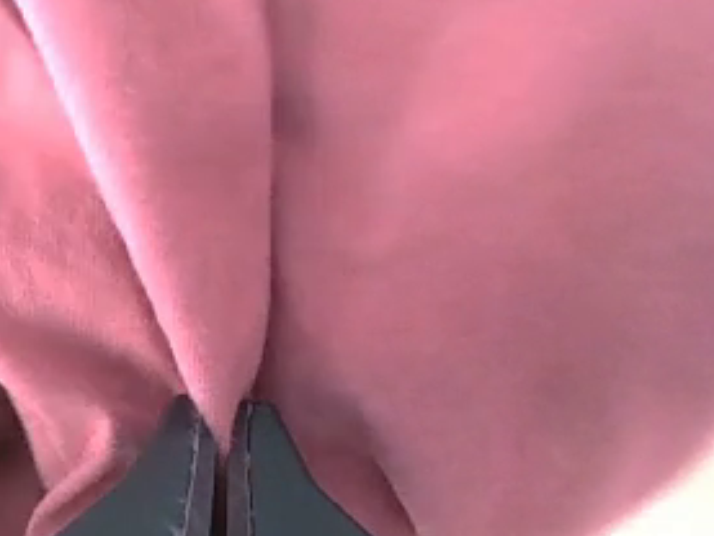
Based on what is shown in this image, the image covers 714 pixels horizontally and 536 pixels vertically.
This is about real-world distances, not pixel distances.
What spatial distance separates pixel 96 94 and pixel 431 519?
82 mm

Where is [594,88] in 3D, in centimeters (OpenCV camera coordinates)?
(3.6, -2.7, 16.0)

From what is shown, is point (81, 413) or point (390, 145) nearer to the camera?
point (81, 413)

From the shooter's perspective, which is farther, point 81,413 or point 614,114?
point 614,114

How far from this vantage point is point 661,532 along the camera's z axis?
0.625 feet

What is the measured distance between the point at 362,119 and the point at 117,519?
88 millimetres

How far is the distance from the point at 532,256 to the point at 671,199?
0.02 meters

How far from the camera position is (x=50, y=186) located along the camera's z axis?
0.480ft

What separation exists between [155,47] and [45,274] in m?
0.04

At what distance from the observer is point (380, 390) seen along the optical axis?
15.6 centimetres

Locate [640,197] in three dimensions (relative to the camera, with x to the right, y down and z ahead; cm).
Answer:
(4.3, -1.1, 16.2)

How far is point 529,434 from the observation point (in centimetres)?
16.3

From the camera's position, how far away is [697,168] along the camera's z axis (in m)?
0.16

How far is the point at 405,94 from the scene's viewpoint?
16.3 cm

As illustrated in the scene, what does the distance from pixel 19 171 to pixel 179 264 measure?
0.03 m

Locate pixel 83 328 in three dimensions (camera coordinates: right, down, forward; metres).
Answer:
(-0.039, 0.009, 0.141)

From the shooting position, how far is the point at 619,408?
165 mm

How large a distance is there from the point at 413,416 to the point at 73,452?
0.05m

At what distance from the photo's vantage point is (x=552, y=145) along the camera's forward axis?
0.529 feet

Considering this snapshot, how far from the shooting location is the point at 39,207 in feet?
0.48
